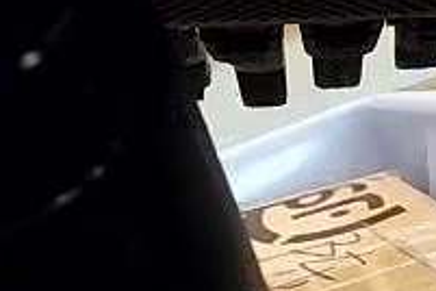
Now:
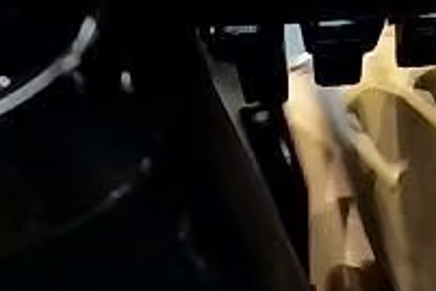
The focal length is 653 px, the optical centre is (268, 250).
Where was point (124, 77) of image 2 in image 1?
on the gripper
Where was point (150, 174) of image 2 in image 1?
on the gripper
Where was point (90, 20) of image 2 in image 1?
on the gripper
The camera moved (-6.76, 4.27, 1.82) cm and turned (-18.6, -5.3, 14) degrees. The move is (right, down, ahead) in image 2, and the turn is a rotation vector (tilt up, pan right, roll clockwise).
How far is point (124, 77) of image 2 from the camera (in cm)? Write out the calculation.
Same point in image 1: it moves with the camera, so can't triangulate
Estimated depth ≈ 5.8 cm
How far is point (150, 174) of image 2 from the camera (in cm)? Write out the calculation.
Same point in image 1: it moves with the camera, so can't triangulate
Estimated depth ≈ 6.2 cm
